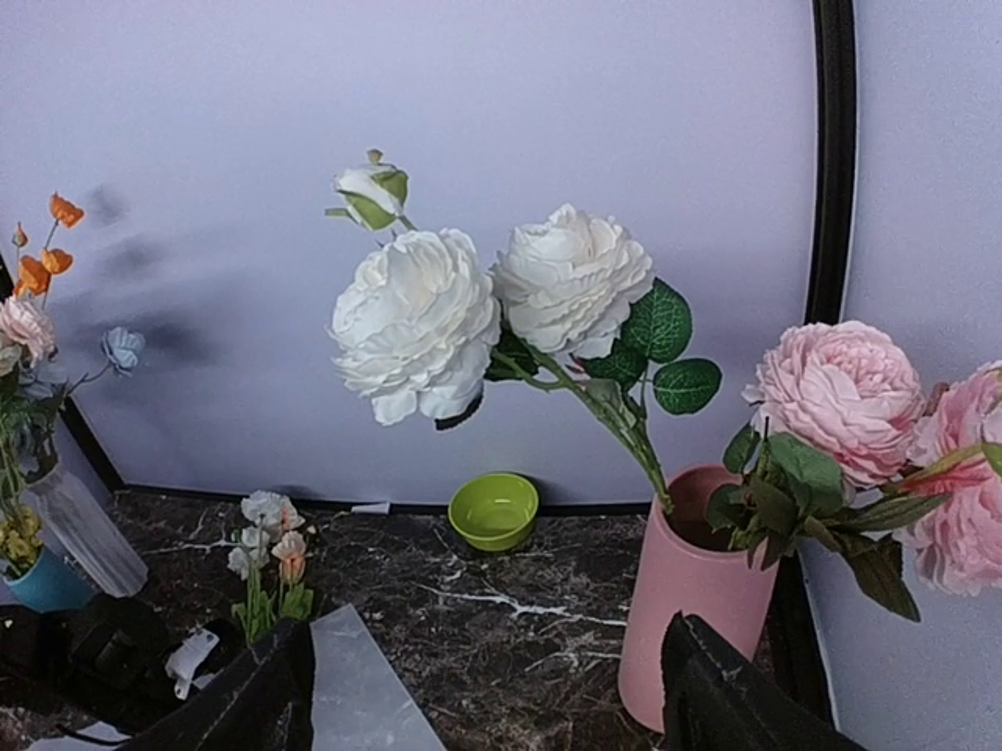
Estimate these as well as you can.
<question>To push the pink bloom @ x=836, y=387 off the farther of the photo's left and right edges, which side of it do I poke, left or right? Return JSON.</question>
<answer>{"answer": "right"}</answer>
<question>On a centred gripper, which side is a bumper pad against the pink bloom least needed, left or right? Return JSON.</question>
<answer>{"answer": "left"}</answer>
